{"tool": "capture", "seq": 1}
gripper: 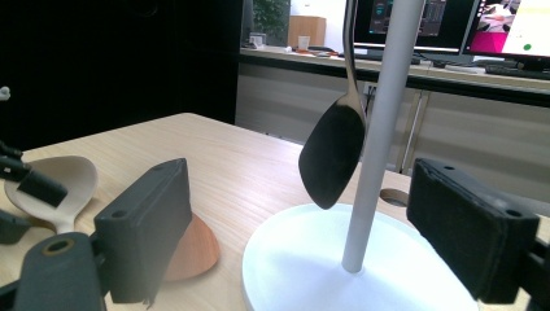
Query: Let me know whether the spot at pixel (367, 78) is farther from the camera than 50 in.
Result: No.
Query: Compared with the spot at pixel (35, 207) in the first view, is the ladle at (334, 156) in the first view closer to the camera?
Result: Yes.
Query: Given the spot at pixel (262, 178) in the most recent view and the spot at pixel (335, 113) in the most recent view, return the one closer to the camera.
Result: spot at pixel (335, 113) in the most recent view
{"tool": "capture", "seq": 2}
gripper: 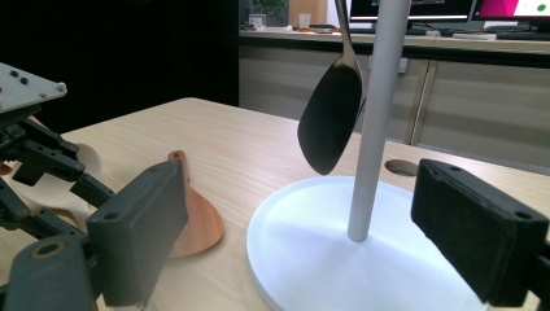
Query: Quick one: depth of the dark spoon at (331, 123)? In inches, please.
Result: 7.4
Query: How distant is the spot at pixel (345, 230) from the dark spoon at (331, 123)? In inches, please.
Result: 5.0
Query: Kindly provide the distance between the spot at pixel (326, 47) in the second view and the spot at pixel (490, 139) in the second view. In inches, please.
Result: 33.5
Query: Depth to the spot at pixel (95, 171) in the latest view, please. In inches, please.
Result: 13.5
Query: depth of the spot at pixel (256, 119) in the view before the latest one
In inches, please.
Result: 70.2
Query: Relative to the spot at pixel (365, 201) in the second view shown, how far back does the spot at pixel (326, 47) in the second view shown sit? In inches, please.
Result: 33.0
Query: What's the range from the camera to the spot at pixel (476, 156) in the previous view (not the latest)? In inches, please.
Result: 49.6
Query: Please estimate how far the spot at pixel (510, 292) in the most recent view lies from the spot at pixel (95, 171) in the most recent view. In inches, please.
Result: 15.4
